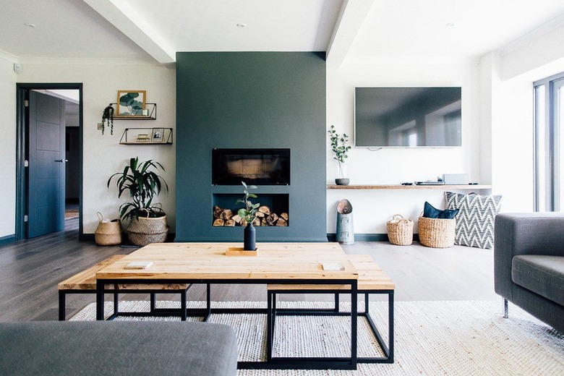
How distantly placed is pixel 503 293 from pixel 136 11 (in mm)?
3739

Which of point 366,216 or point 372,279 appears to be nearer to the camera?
point 372,279

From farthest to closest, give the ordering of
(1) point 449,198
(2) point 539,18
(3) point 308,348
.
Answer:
(1) point 449,198 > (2) point 539,18 > (3) point 308,348

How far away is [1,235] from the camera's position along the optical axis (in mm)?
4062

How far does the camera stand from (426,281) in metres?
2.64

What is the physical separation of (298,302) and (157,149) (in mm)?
3087

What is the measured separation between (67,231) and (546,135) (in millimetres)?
6864

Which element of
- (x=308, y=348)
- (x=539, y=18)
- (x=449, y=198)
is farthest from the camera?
(x=449, y=198)

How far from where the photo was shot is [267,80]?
13.0 feet

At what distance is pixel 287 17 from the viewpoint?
121 inches

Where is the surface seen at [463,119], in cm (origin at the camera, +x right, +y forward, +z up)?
(248, 429, 93)

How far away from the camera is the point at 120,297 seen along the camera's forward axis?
89.7 inches

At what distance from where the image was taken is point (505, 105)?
402 centimetres

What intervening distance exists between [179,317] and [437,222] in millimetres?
3245

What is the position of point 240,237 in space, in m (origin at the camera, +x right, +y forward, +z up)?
(-0.53, 4.01, -0.63)

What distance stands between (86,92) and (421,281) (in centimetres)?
467

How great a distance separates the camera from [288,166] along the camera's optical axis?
159 inches

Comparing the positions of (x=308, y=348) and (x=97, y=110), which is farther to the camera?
(x=97, y=110)

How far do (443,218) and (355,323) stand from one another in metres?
3.17

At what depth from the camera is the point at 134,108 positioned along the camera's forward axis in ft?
13.8

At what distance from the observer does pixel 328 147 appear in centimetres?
429

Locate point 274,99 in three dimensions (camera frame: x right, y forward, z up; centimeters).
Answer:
(-10, 397, 112)

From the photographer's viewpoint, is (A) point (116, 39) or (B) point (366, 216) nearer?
(A) point (116, 39)
